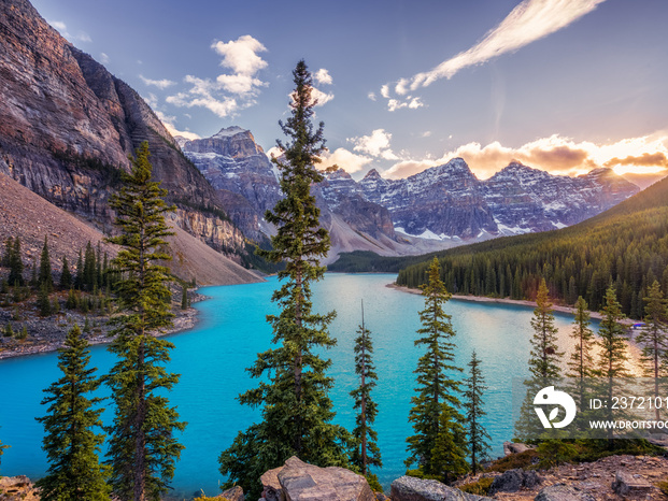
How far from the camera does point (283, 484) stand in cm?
713

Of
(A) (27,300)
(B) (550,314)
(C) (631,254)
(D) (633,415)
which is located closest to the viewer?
(D) (633,415)

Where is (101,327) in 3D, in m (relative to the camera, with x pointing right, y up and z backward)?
(-35.95, -11.90, -48.36)

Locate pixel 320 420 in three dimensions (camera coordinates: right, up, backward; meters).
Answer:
(-0.49, -6.23, -11.18)

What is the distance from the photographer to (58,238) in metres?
67.4

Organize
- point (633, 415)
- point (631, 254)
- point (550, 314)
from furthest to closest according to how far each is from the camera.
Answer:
point (631, 254) → point (550, 314) → point (633, 415)

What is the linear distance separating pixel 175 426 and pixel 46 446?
3994 millimetres

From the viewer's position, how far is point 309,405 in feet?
36.8

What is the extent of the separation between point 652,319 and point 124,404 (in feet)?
112

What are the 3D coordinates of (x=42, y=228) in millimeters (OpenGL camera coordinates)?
(-61697, 4727, -66468)

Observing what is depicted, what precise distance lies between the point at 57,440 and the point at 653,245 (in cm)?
10752

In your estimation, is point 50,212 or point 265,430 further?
point 50,212

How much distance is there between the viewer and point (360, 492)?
6755mm

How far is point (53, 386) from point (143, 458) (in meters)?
4.71

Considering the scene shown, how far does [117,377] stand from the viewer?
37.3 feet

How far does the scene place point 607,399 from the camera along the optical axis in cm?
1704

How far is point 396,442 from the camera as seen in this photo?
73.1 feet

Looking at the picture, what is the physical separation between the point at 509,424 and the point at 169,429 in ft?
79.7

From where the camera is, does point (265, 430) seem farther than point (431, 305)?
No

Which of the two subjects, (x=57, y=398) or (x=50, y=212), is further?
(x=50, y=212)

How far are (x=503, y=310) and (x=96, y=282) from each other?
90.4 meters

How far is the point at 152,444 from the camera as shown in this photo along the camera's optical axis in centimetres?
1318

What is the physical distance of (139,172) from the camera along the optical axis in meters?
13.2
